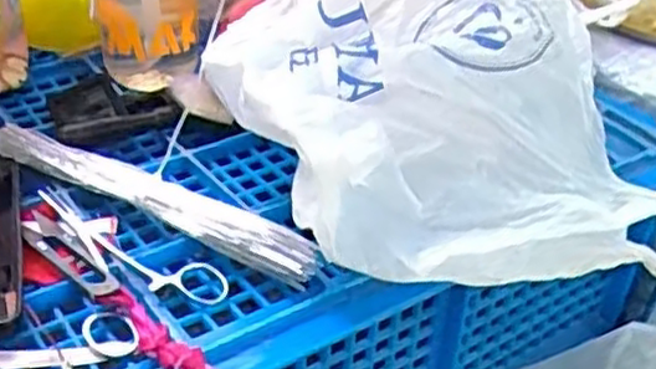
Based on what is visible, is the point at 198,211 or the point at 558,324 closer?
the point at 198,211

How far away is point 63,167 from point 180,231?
101mm

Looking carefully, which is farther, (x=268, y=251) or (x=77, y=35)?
(x=77, y=35)

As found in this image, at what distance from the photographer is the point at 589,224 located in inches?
18.90

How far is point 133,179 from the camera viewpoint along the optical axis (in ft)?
1.71

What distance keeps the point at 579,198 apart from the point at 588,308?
21.7 centimetres

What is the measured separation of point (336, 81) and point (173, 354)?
184 mm

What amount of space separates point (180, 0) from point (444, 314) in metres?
0.35

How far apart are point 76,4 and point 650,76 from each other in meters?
0.48

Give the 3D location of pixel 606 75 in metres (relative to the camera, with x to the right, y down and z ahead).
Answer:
(0.227, -0.090, 0.709)

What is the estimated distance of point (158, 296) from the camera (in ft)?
1.52

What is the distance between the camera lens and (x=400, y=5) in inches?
20.52

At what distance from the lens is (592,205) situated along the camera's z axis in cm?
48.3

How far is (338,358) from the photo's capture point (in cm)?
49.2

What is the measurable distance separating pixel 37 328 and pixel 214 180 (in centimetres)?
17.4

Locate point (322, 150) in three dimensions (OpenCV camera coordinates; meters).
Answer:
(-0.003, -0.018, 0.447)

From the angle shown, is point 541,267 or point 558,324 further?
point 558,324

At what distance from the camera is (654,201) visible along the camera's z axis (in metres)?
0.51

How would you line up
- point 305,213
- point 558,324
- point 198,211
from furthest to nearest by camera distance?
point 558,324 → point 198,211 → point 305,213

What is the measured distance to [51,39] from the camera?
2.390 ft

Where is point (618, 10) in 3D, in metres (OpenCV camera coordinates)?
(0.212, -0.128, 0.635)

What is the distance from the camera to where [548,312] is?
0.63m

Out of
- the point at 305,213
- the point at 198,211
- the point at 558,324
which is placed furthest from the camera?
the point at 558,324
